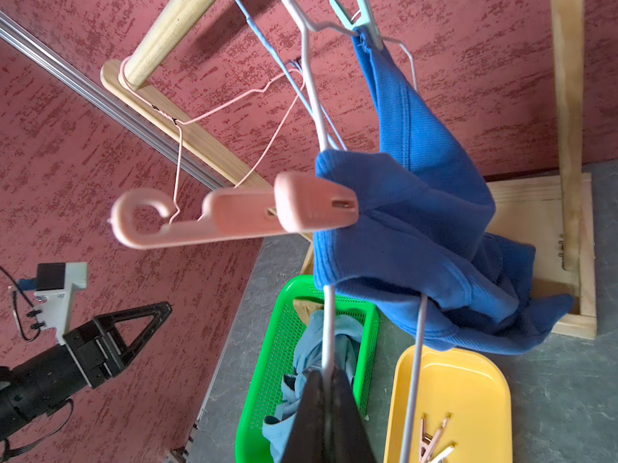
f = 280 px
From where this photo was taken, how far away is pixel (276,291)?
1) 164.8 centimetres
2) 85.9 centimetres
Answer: 2
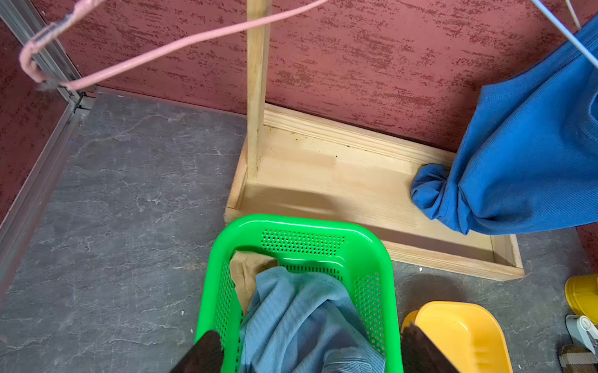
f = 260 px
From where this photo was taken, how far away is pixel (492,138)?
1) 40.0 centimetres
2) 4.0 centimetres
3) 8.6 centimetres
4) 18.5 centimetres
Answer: 1
